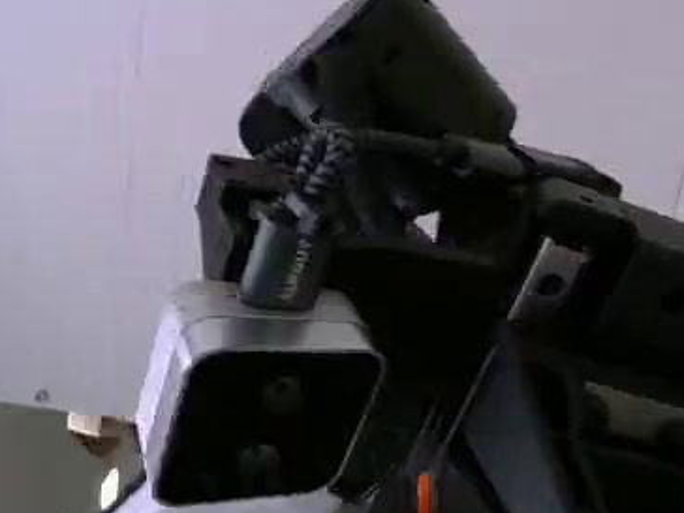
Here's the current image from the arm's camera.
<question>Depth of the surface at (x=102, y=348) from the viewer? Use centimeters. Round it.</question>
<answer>89</answer>
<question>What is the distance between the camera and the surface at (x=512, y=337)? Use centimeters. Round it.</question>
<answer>15</answer>
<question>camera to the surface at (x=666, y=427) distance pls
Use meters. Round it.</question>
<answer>0.15</answer>
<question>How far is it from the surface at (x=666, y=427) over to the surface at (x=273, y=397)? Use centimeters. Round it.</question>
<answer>8</answer>
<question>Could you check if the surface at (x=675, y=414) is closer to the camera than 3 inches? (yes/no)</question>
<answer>No</answer>
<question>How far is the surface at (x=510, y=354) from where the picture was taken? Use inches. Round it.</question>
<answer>6</answer>
